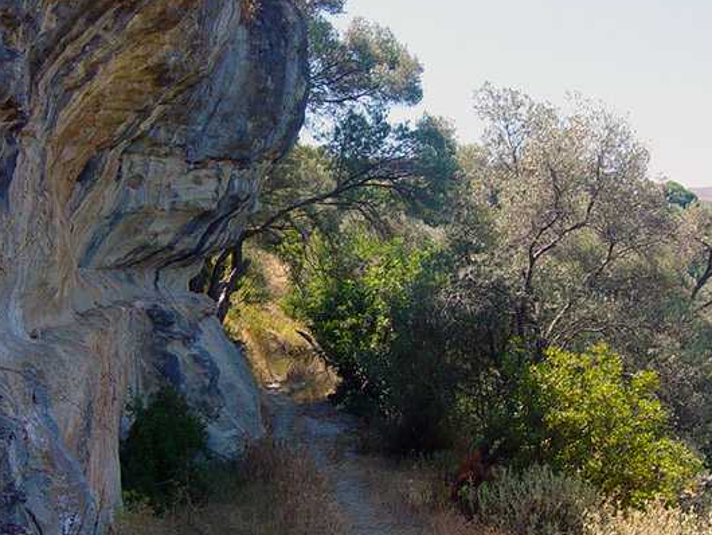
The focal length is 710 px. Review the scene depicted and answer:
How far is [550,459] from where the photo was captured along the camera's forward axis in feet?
27.0

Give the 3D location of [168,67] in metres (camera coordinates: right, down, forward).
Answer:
(-1.70, -1.80, 6.46)

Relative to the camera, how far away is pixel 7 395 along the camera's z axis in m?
3.60

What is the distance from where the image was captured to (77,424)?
15.3ft

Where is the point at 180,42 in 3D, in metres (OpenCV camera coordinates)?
(-1.57, -2.00, 6.39)

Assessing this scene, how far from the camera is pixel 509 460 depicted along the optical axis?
8.64 m

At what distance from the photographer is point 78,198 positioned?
6.92 metres

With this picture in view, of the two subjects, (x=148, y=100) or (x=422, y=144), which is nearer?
(x=148, y=100)

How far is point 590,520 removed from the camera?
713 centimetres

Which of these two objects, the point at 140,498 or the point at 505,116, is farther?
the point at 505,116

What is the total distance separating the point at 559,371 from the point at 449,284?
2981 mm

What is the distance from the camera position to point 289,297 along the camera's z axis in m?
19.8

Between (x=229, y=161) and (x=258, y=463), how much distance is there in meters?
4.58

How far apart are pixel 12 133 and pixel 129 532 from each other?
3009 millimetres

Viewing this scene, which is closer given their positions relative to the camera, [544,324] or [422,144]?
[544,324]

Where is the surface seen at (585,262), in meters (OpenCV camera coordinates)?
(4.08, -0.08, 12.67)

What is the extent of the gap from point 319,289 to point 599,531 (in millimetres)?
11080

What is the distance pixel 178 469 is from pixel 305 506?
136 cm

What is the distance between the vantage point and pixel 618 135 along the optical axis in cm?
1026

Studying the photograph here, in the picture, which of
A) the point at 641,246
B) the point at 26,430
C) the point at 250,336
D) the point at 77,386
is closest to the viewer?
the point at 26,430

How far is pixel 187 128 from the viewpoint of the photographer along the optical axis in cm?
928

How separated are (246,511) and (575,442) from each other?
3.83 metres

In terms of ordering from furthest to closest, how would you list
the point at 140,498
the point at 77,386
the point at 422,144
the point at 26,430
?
the point at 422,144 → the point at 140,498 → the point at 77,386 → the point at 26,430
